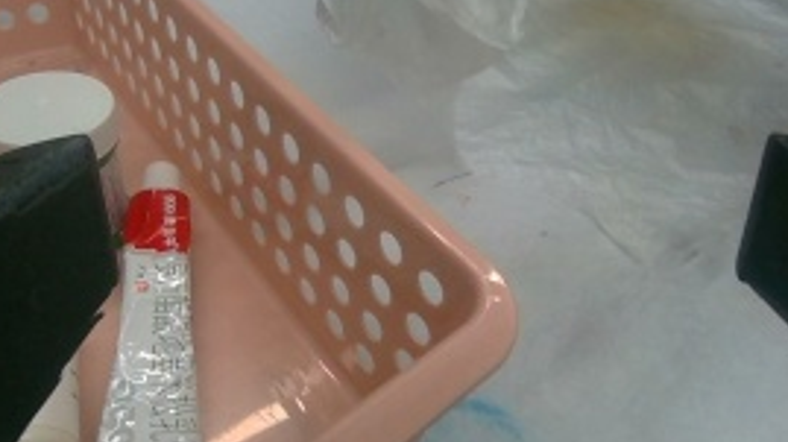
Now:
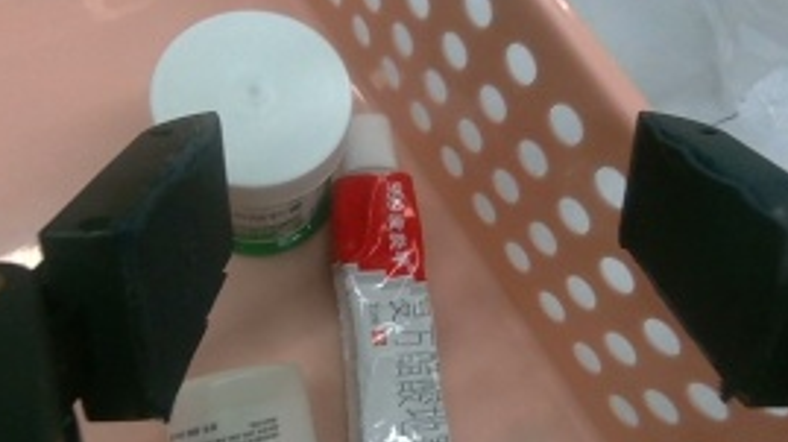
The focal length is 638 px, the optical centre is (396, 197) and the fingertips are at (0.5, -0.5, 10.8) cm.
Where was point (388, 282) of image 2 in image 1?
[156, 254]
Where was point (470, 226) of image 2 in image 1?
[227, 222]
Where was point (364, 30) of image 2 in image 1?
[163, 116]
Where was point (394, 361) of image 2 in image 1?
[152, 301]
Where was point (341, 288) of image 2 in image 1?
[120, 259]
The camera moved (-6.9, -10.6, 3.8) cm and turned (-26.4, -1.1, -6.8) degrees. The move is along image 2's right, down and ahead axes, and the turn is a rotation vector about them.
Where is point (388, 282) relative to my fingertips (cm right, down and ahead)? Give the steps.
Same point in image 1: (156, 254)
Lens distortion: small
Corrected for the turn = (156, 254) rotated by (26.4, 1.1, 6.8) degrees = (165, -82)
Parallax in y = -82 − 282 = -364 px
Pixels from centre = -82 − 197 = -279 px
Depth = (focal length × move down − pixels from centre × move ahead) ÷ parallax = (638 × (-10.6) − (-279) × 3.8) ÷ (-364) = (-6762.8 − (-1060.2)) ÷ (-364) = -5702.6 ÷ (-364) = 15.7 cm
Right of the camera = (x − centre x) × depth ÷ focal length = (388 − 396) × 15.7 ÷ 638 = -0.2 cm
Down from the camera = (y − centre y) × depth ÷ focal length = (282 − 197) × 15.7 ÷ 638 = 2.1 cm
From the fingertips = (right, down, depth) − fingertips = (-0.2, 2.1, 15.7) − (0.5, -0.5, 10.8) = (-0.7, 2.6, 4.9) cm
Is that point where the fingertips would close? no
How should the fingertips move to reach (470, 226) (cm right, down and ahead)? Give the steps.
Same point in image 1: (227, 222)
Lens distortion: small
Corrected for the turn = (227, 222) rotated by (26.4, 1.1, 6.8) degrees = (240, -110)
Parallax in y = -110 − 226 = -336 px
Pixels from centre = -110 − 197 = -307 px
Depth = (focal length × move down − pixels from centre × move ahead) ÷ parallax = (638 × (-10.6) − (-307) × 3.8) ÷ (-336) = (-6762.8 − (-1166.6)) ÷ (-336) = -5596.2 ÷ (-336) = 16.7 cm
Right of the camera = (x − centre x) × depth ÷ focal length = (470 − 396) × 16.7 ÷ 638 = 1.9 cm
Down from the camera = (y − centre y) × depth ÷ focal length = (226 − 197) × 16.7 ÷ 638 = 0.8 cm
From the fingertips = (right, down, depth) − fingertips = (1.9, 0.8, 16.7) − (0.5, -0.5, 10.8) = (1.4, 1.3, 5.9) cm
Is that point where the fingertips would close? no
